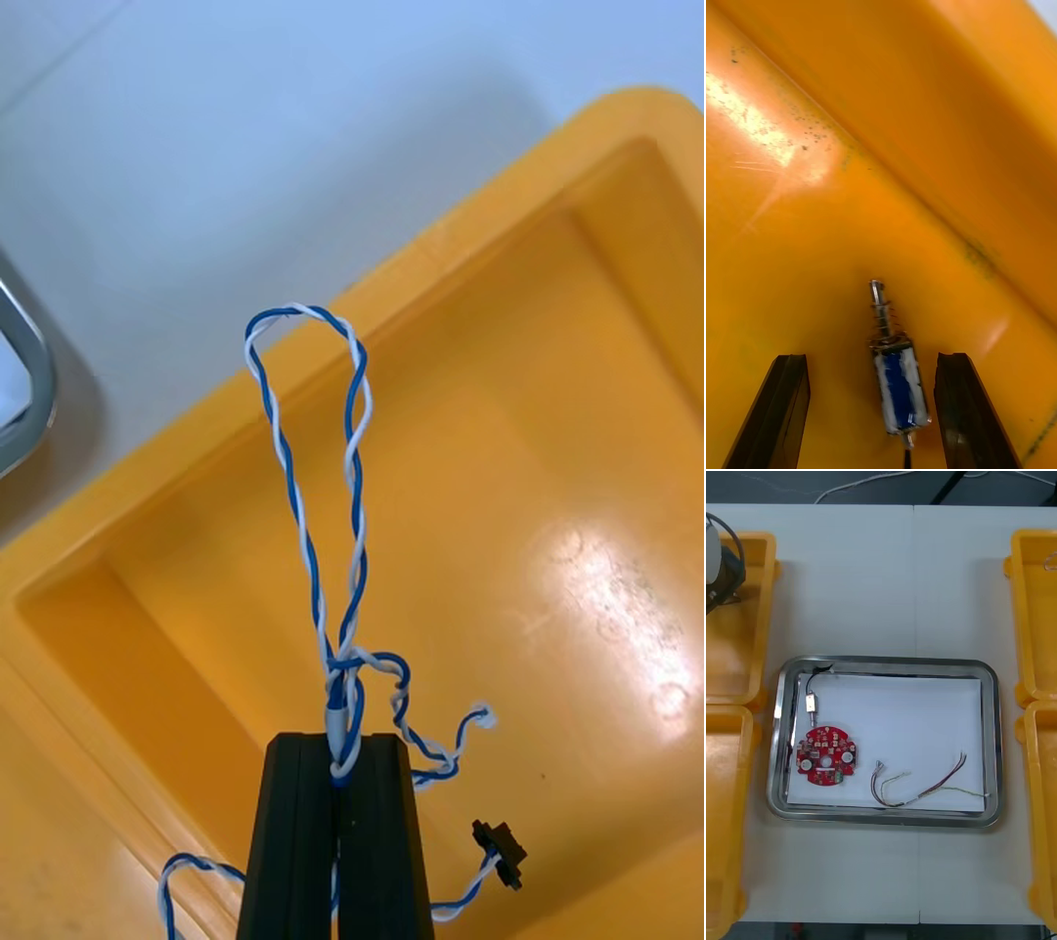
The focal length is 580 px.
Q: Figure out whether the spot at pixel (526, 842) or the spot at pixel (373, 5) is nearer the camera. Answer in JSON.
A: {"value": "spot at pixel (373, 5)"}
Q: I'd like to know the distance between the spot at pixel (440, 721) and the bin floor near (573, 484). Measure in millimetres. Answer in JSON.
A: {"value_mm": 135}
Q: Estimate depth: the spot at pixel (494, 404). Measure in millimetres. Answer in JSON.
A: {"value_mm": 263}
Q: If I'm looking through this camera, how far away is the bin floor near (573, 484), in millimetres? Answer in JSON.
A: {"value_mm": 268}
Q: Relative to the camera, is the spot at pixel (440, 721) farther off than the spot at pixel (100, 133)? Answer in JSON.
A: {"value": true}
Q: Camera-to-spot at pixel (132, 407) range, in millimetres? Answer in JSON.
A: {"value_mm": 270}
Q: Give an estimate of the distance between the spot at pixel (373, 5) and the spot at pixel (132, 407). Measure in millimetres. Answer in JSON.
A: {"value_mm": 200}
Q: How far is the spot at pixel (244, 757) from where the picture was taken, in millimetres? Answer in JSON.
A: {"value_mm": 281}
